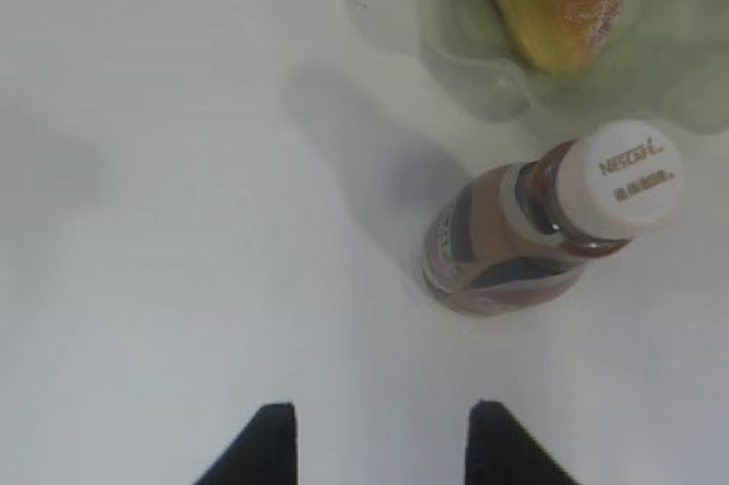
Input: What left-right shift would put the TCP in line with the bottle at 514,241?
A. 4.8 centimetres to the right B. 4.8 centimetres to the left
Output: A.
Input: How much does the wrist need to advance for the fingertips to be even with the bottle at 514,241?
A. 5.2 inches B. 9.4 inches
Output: A.
